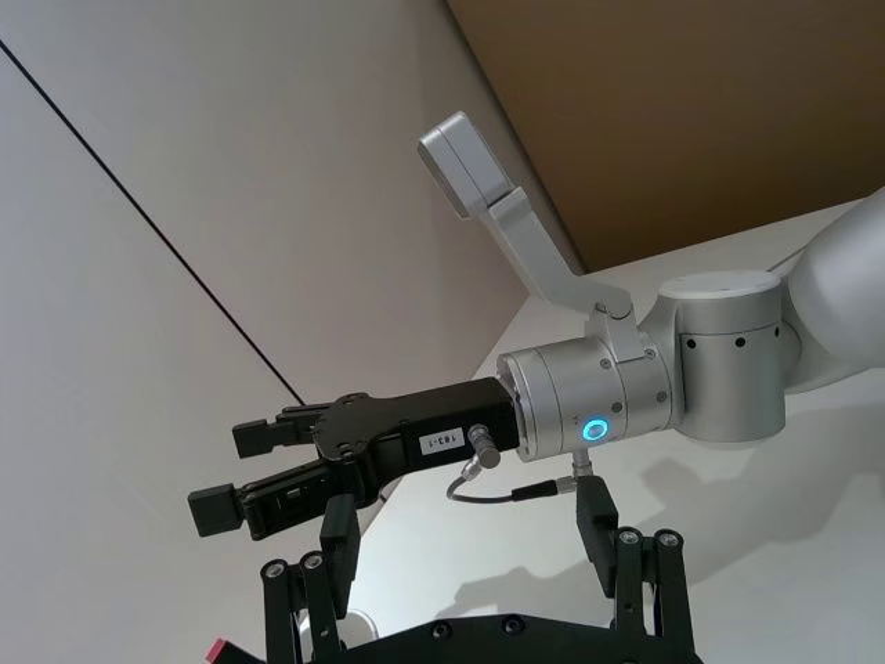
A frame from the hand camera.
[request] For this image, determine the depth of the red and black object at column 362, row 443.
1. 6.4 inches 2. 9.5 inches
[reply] 2. 9.5 inches
